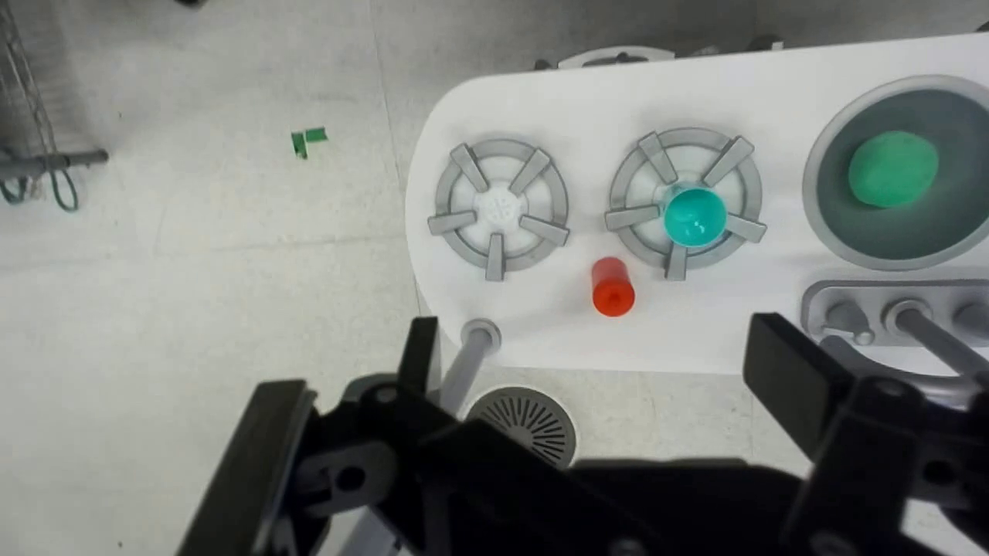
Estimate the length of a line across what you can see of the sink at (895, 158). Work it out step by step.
Real span ≈ 17.0 cm
Edge pixels: (895, 82), (895, 269)
Span in the image = 269 − 82 = 187 px
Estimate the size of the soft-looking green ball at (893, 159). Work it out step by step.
Real span ≈ 6.9 cm
Edge pixels: (893, 130), (893, 208)
Span in the image = 208 − 130 = 78 px
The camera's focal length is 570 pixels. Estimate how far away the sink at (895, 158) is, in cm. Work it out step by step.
Distance from the camera = focal length × real span / span in the image = 570 × 17.0 / 187 = 51.8 cm
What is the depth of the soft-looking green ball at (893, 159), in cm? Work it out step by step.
Distance from the camera = focal length × real span / span in the image = 570 × 6.9 / 78 = 50.4 cm
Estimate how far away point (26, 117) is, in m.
1.212
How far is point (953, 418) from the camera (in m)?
0.114
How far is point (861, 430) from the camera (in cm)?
9.5
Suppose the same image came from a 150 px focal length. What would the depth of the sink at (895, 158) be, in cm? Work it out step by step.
Distance from the camera = focal length × real span / span in the image = 150 × 17.0 / 187 = 13.6 cm
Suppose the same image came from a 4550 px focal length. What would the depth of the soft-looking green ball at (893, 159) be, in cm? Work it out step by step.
Distance from the camera = focal length × real span / span in the image = 4550 × 6.9 / 78 = 402.5 cm
